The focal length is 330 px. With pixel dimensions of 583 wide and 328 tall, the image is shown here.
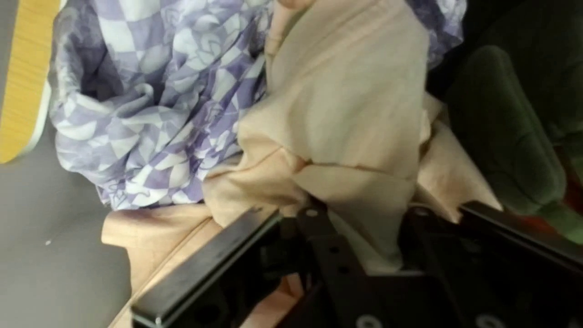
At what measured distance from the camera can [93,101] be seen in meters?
0.148

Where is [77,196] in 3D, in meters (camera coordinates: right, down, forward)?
(-0.140, 0.020, 0.217)

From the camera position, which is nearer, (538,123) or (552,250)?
(552,250)

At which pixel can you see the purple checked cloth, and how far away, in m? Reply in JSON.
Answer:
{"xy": [150, 137], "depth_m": 0.173}

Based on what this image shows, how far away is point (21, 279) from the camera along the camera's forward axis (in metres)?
0.189

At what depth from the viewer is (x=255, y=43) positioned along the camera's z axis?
6.34 inches

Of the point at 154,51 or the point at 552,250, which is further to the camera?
the point at 154,51

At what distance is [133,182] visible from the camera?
18.7 cm

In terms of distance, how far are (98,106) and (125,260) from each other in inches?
5.05

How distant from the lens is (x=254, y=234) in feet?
0.356

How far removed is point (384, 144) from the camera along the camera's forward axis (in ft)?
0.453

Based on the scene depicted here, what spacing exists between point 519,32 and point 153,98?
7.39 inches

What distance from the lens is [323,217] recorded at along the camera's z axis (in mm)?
124

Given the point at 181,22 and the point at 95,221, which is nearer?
the point at 181,22

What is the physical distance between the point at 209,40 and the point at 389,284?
0.129 m

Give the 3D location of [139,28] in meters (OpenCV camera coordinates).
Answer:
(-0.067, -0.060, 0.145)

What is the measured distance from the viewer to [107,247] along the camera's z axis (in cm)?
23.2

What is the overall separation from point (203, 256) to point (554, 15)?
181 millimetres
